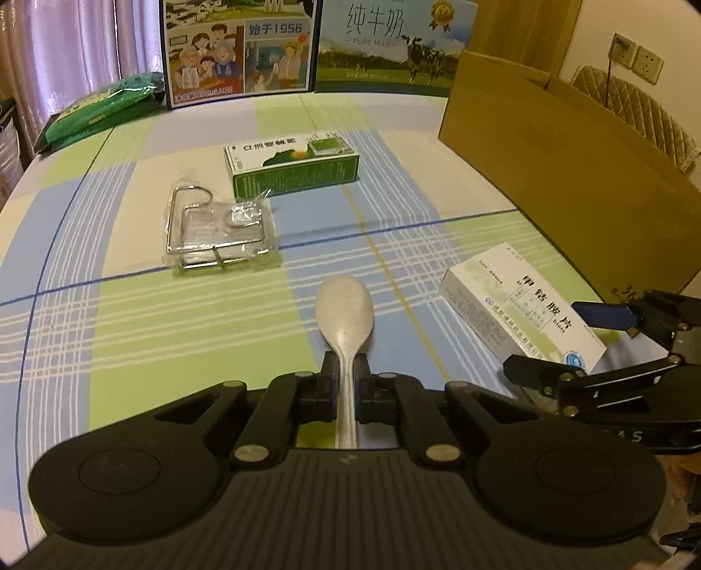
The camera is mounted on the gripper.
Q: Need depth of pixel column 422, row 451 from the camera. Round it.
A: The distance from the camera to pixel column 422, row 451 comes out to 6 centimeters.
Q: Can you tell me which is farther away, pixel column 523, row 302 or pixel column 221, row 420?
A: Of pixel column 523, row 302 and pixel column 221, row 420, the one with the larger depth is pixel column 523, row 302.
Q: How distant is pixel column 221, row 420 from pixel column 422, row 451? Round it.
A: Taking depth into account, pixel column 422, row 451 and pixel column 221, row 420 are 5 centimeters apart.
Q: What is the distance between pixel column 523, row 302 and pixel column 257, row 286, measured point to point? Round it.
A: Pixel column 257, row 286 lies at a distance from pixel column 523, row 302 of about 18 centimeters.
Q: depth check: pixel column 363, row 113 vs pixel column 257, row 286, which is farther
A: Comparing pixel column 363, row 113 with pixel column 257, row 286, the object at greater depth is pixel column 363, row 113.
